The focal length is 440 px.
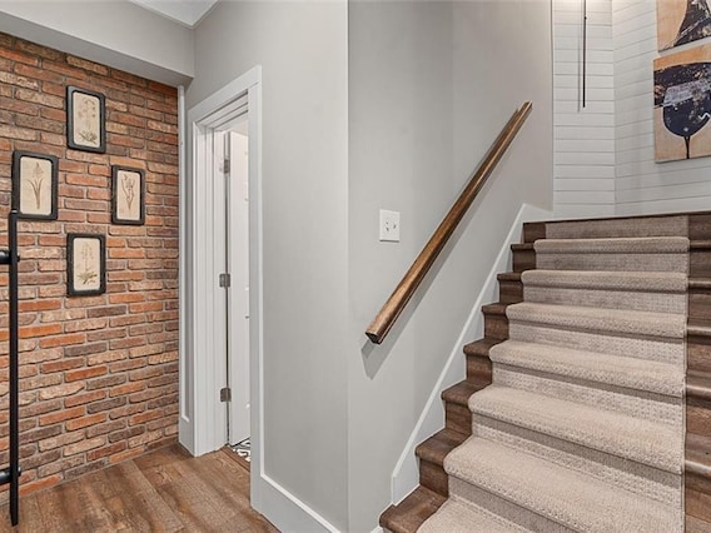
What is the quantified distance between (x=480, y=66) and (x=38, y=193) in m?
2.43

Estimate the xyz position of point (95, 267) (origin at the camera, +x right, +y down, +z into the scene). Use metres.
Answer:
(-1.46, 0.00, 2.48)

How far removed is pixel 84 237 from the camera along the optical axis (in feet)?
7.99

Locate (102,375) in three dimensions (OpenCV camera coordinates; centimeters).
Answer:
(-145, 63, 253)

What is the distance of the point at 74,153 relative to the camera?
241cm

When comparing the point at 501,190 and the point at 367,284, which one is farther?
the point at 501,190

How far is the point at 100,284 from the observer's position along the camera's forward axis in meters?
2.50

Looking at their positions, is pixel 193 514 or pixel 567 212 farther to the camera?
pixel 567 212

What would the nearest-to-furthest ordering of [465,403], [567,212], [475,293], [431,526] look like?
[431,526]
[465,403]
[475,293]
[567,212]

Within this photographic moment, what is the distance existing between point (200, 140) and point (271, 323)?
52.7 inches

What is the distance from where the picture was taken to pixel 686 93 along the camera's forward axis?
314 centimetres

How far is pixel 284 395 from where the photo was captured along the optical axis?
196 centimetres

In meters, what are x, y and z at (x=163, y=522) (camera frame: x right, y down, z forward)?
(-0.88, 1.18, 2.03)

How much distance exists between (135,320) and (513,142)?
265cm

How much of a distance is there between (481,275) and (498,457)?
1.00 m

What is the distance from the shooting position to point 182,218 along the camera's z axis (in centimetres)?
281

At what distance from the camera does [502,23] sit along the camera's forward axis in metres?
2.66

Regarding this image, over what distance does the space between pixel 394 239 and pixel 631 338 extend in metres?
1.12

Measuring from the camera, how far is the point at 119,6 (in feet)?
7.84

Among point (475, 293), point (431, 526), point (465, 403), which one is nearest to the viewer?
point (431, 526)

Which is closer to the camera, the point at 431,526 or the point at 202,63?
the point at 431,526

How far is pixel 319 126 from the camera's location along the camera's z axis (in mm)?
1761

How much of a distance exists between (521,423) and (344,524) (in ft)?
2.59
